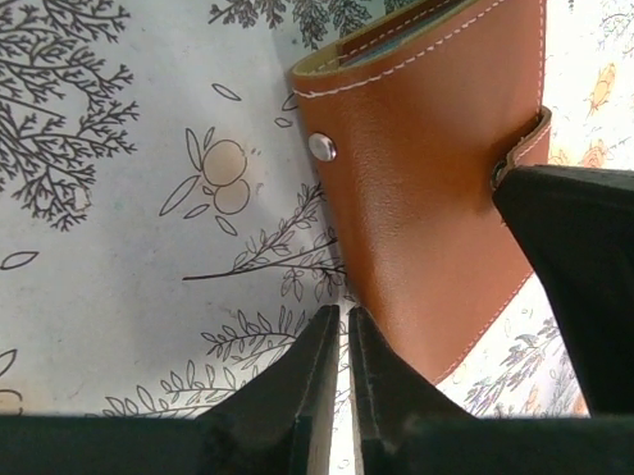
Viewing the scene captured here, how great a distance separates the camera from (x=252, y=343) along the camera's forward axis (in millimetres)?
136

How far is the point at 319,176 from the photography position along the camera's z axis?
0.128 meters

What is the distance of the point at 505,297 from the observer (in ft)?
0.582

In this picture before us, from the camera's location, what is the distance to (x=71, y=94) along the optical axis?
0.089 m

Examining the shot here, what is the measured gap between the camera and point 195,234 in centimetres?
11.4

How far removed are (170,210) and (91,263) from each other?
0.057 ft

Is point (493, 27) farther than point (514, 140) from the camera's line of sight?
No

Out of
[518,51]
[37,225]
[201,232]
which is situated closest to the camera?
[37,225]

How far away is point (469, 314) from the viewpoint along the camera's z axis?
6.63 inches

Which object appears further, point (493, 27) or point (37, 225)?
point (493, 27)

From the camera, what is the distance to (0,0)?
7.9 centimetres

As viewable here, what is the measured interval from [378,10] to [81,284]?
0.283 feet

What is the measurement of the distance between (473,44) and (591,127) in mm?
131

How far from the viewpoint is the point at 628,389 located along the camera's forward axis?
4.49 inches

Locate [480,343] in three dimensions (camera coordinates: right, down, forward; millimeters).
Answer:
(68, 44, 225)

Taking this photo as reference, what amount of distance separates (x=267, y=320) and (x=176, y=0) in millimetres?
74

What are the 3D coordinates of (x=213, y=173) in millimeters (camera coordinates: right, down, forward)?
(-20, -13, 112)

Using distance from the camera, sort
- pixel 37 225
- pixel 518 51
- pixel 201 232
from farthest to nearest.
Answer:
pixel 518 51 → pixel 201 232 → pixel 37 225

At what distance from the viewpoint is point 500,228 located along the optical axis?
0.159 metres

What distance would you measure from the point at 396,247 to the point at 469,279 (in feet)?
0.119

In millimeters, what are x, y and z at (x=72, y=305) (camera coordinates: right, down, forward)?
(-44, 12, 101)
